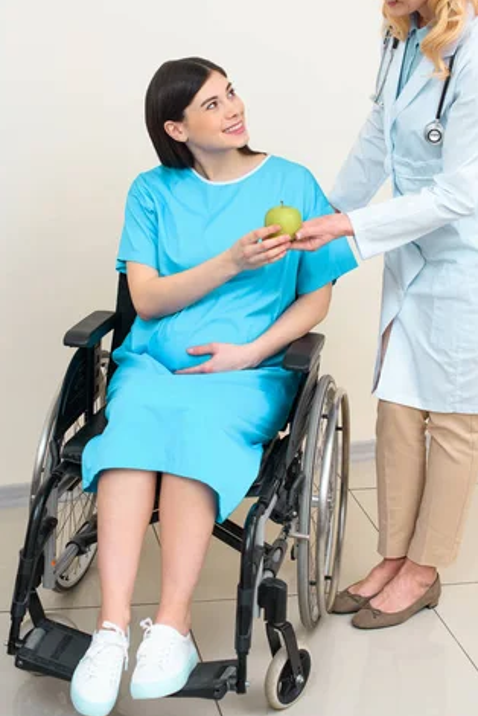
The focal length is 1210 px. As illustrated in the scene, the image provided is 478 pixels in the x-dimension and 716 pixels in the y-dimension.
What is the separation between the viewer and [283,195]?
2405mm

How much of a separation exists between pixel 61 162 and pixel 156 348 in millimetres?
716

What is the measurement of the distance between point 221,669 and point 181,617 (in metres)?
0.11

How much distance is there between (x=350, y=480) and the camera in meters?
3.26

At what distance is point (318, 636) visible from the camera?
2513mm

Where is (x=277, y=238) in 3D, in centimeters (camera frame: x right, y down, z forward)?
(7, -21, 216)

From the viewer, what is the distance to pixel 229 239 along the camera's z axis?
7.79 feet

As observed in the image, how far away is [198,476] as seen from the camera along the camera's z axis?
2094 millimetres

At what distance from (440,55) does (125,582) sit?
43.1 inches

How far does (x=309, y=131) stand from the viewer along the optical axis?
307 centimetres

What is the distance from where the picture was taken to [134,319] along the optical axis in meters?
2.51

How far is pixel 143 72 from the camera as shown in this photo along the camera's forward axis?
2.86 meters

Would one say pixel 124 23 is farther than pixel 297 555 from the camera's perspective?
Yes

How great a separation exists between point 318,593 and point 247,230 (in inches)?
29.0

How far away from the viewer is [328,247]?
7.88 ft

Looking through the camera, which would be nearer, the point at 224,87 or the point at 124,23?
the point at 224,87

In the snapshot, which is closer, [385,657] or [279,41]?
[385,657]

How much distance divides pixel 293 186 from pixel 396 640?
953 mm

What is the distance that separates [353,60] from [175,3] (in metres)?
0.49

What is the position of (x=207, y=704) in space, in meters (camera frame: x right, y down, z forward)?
(-0.06, 0.65, 2.28)

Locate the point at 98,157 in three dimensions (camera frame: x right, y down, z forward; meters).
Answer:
(-0.34, -0.48, 2.90)
